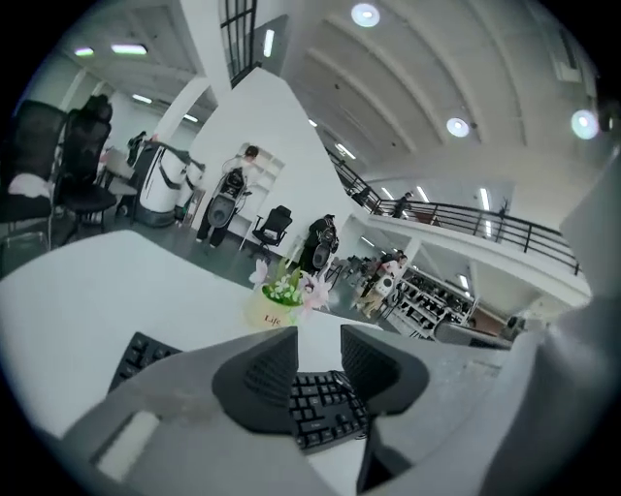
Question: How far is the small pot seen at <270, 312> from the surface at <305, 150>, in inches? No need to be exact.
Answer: about 124 inches

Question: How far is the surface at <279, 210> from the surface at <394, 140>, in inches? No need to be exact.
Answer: about 195 inches

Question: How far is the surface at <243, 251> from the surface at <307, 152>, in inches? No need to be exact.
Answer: about 90 inches

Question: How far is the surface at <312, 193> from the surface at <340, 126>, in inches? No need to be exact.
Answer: about 172 inches

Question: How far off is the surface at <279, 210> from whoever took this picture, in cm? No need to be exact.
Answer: about 277 centimetres

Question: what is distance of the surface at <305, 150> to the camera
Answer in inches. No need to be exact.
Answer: about 102 inches

